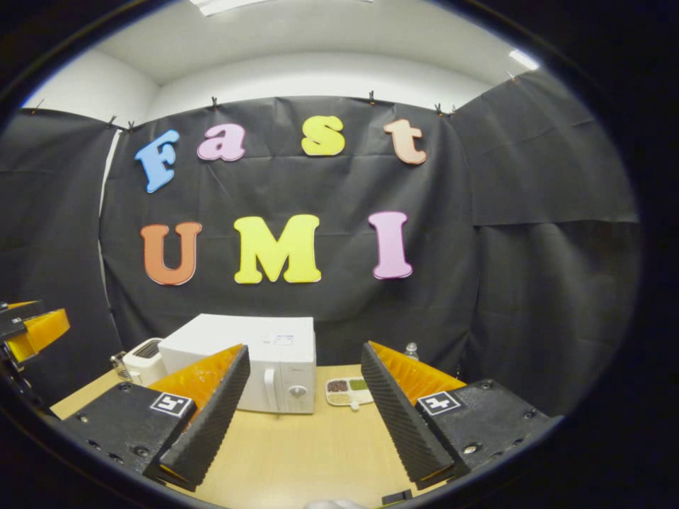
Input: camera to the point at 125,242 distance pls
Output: 70.0cm
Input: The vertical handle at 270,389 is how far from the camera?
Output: 41.2cm
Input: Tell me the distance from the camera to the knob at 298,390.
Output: 45.1cm
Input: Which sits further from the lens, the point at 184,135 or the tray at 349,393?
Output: The point at 184,135
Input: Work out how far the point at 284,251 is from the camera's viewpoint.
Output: 87.2cm
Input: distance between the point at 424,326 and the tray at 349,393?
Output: 50.4cm
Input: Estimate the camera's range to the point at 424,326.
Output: 93.4cm
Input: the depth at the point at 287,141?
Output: 84.1cm
